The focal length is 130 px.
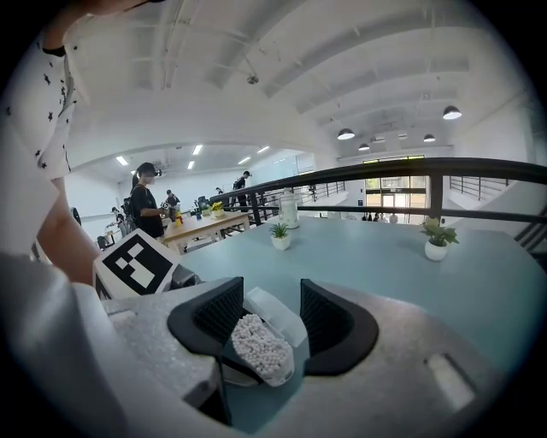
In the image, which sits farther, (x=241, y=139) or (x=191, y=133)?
(x=241, y=139)

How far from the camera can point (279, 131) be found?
3529 mm

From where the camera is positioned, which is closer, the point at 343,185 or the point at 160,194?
the point at 160,194

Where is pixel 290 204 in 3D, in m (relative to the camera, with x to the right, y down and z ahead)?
(0.091, -0.056, 0.607)

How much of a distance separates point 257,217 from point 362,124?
5.73 metres

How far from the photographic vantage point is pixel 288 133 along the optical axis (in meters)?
3.73

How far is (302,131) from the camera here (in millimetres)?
4054

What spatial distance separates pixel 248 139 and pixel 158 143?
80.32 inches

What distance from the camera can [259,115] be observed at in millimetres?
3022

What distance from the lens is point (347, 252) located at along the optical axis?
0.34m

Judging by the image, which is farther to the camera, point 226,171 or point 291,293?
point 226,171

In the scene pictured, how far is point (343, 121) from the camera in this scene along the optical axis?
12.894 feet

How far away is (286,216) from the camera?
614 millimetres

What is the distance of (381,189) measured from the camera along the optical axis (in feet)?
15.84

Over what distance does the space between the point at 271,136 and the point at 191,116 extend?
6.982 feet

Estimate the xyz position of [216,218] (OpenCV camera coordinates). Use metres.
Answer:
(-0.585, 0.020, 1.339)

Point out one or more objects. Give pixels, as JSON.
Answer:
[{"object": "lid", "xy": [275, 315]}]

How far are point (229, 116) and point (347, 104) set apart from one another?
3767 mm
